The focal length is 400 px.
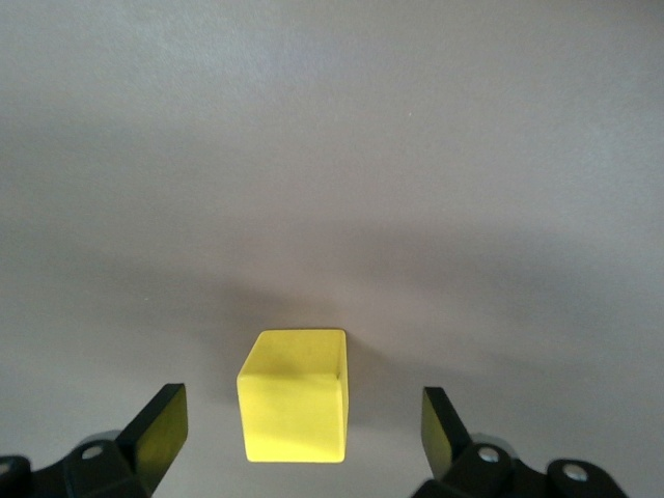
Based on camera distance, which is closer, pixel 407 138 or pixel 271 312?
pixel 407 138

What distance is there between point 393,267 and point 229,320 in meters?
0.099

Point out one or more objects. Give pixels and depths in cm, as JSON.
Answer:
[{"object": "block", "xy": [294, 396], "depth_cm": 18.6}]

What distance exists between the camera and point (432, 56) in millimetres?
188

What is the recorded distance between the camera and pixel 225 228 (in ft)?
0.713

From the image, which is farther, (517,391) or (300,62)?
(517,391)

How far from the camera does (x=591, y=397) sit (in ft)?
0.751

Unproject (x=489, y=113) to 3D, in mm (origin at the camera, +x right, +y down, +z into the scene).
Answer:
(75, -66, 193)

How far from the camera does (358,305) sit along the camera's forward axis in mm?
224

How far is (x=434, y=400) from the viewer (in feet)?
0.437

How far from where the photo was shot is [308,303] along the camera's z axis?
0.741ft

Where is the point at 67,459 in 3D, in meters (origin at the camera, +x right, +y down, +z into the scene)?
(-0.070, 0.054, 0.104)

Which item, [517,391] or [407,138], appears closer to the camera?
[407,138]

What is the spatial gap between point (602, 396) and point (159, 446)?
234mm

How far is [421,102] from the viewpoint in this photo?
0.635 feet

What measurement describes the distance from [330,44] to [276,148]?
0.183 ft

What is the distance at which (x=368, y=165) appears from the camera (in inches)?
8.01

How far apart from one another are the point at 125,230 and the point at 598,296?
26.0 cm
